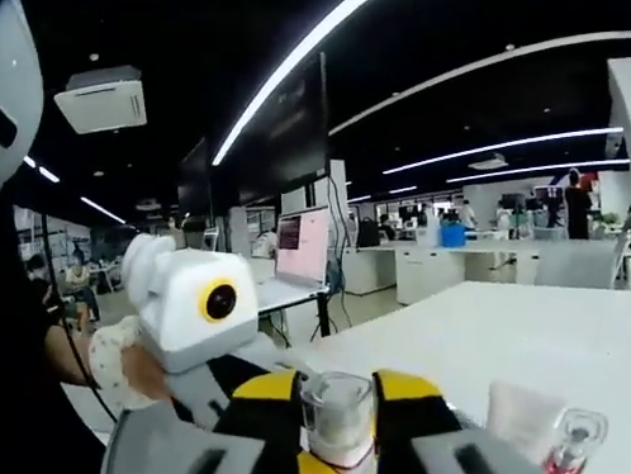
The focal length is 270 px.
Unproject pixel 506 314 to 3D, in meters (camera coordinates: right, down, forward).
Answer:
(0.575, 0.231, 0.629)

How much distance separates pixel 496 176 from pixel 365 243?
133.64 inches

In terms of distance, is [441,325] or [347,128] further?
[347,128]

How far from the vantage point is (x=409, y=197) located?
5.369m

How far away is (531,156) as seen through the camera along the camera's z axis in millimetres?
3792

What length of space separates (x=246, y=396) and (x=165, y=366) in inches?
3.08

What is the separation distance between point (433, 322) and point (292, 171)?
1.963ft

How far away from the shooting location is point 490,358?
42.9 centimetres

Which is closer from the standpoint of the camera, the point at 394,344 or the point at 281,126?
the point at 394,344

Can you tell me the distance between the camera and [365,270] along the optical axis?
3.859m

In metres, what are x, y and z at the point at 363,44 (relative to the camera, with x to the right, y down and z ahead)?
(0.404, -1.852, 2.035)

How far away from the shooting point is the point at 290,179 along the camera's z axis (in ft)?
2.384

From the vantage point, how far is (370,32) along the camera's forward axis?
72.26 inches

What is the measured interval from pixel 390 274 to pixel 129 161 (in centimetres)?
465.6

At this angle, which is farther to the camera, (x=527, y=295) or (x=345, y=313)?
(x=345, y=313)

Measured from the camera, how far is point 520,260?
1.849 meters

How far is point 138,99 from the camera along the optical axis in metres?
1.882

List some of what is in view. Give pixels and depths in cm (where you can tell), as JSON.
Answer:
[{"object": "white tube", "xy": [517, 415], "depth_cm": 10.2}, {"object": "small red-based bottle", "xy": [570, 448]}, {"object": "clear cap", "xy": [340, 415]}]
